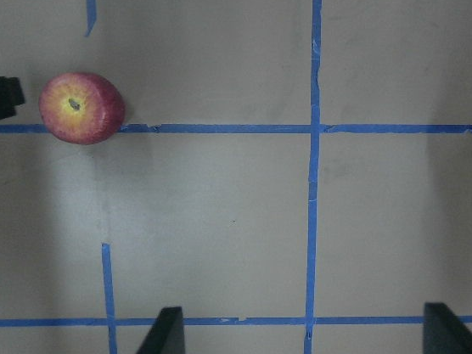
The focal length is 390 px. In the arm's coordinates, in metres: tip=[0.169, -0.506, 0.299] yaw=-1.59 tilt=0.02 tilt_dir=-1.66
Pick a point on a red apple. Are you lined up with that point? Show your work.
Red apple: pixel (81, 107)
Going straight down, the gripper lands at: (277, 192)
Gap right in the picture ≈ -0.187 m
Gap up in the picture ≈ 0.099 m
Picture right, in the arm's axes = (cos(yaw), sin(yaw)) = (cos(-1.59), sin(-1.59)) = (-0.019, -1.000)
Picture up, in the arm's axes = (-sin(yaw), cos(yaw)) = (1.000, -0.019)
Move = gap right · picture right + gap up · picture up = -0.187 · (-0.019, -1.000) + 0.099 · (1.000, -0.019) = (0.103, 0.185) m
New position = tip + move = (0.169, -0.506) + (0.103, 0.185) = (0.272, -0.321) m
Distance to move = √(0.103² + 0.185²) = 0.212 m
Lined up (within 0.02 m)? 0.212 ≥ 0.02, so no
